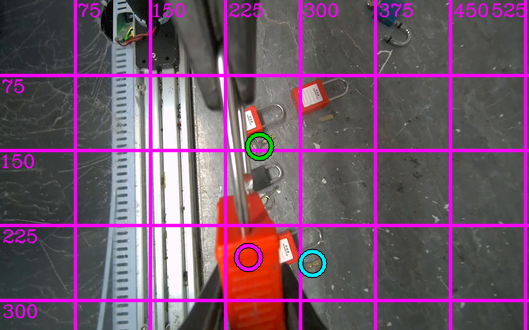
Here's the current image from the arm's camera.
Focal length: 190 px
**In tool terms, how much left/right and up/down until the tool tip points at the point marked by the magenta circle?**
0.001m left and 0.034m up

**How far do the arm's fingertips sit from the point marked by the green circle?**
~0.217m

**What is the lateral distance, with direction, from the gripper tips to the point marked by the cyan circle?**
0.090m right

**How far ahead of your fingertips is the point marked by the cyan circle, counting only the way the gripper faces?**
~0.121m

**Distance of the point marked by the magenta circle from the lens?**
~0.061m

